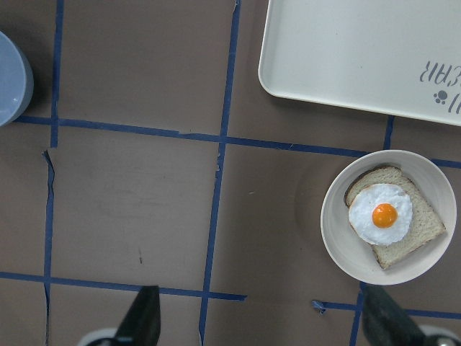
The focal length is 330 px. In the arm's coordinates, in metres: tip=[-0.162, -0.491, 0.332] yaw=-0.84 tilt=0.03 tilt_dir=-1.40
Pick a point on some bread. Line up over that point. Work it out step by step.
Bread: pixel (426, 226)
Spot straight below the gripper: (235, 185)
Offset right in the picture ≈ 0.279 m
Offset up in the picture ≈ -0.062 m
Picture right, in the arm's axes = (cos(yaw), sin(yaw)) = (cos(-0.84), sin(-0.84)) = (0.667, -0.745)
Picture up, in the arm's axes = (-sin(yaw), cos(yaw)) = (0.745, 0.667)
Move = offset right · picture right + offset up · picture up = 0.279 · (0.667, -0.745) + (-0.062) · (0.745, 0.667) = (0.140, -0.249) m
New position = tip + move = (-0.162, -0.491) + (0.140, -0.249) = (-0.022, -0.740) m
Length of the move = √(0.140² + (-0.249)²) = 0.286 m
Lined up before moving (within 0.02 m)? 0.286 ≥ 0.02, so no
